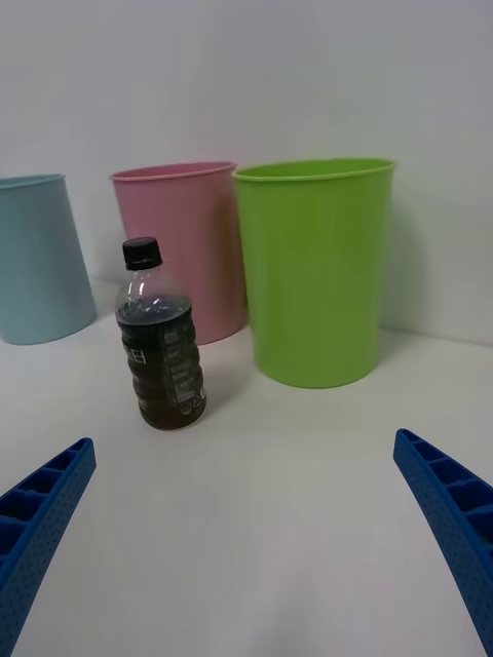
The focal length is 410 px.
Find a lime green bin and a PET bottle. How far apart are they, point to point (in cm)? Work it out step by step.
Lime green bin: at (315, 272), depth ≈ 37.9 cm
PET bottle: at (162, 341), depth ≈ 35.3 cm
Offset across the image ≈ 15.2 cm
Depth offset = 37.9 − 35.3 = 2.6 cm
Distance = √(offset across the image² + depth offset²) = √(15.2² + 2.6²) = 15.4 cm
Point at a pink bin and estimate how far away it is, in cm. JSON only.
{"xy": [187, 247], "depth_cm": 49.2}
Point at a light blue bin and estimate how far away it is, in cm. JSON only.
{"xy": [37, 256], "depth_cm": 55.0}
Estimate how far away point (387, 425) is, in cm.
38.0
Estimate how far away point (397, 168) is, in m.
0.460
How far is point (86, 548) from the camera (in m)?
0.289
